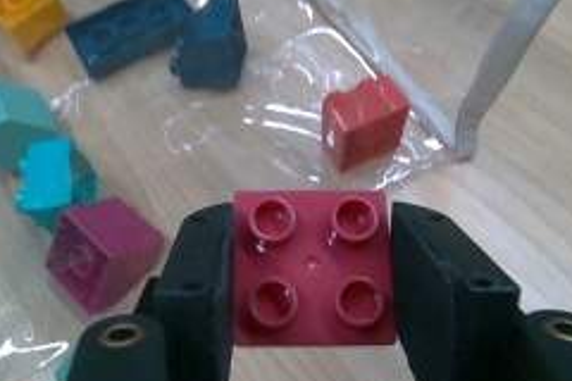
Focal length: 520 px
| the dark blue block at <137, 25> measured length (centimetres) | 6 |
| closer: the dark blue block at <137, 25> or the pink brick at <313, 272> | pink brick |
| real distance the pink brick at <313, 272> to the dark blue block at <137, 25> (centimetres) | 22 |
